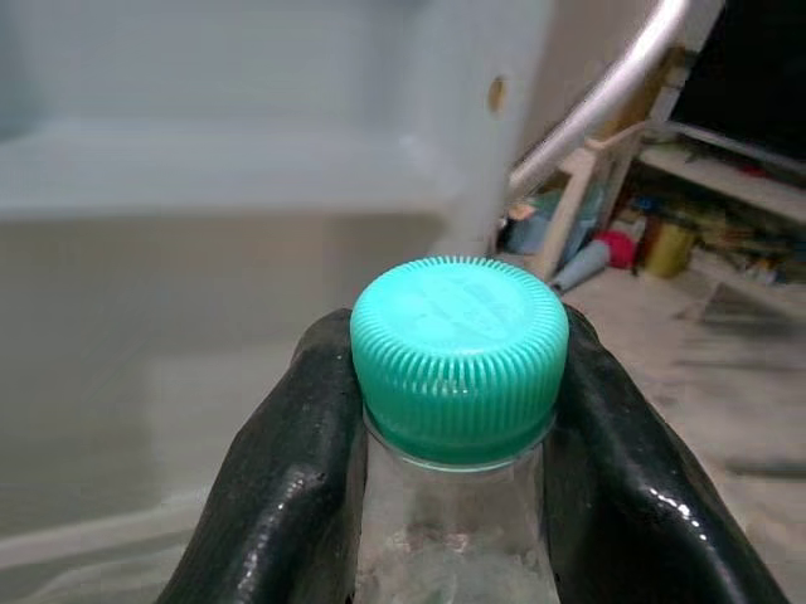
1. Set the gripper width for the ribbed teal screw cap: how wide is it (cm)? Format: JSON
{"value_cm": 3}
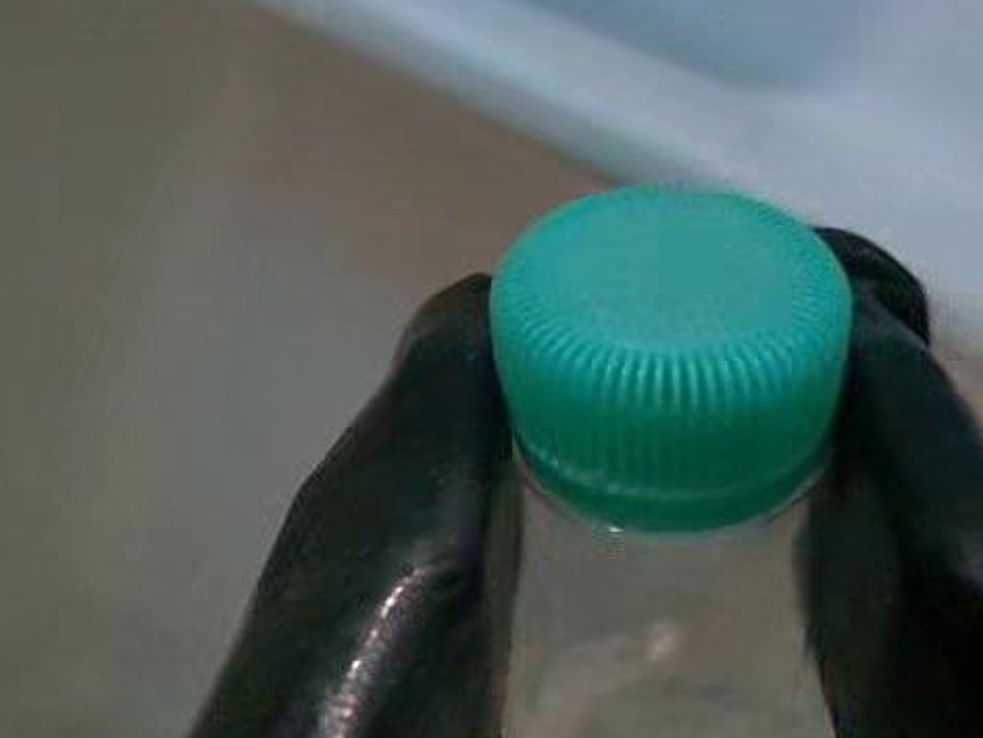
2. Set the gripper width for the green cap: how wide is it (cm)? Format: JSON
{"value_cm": 3}
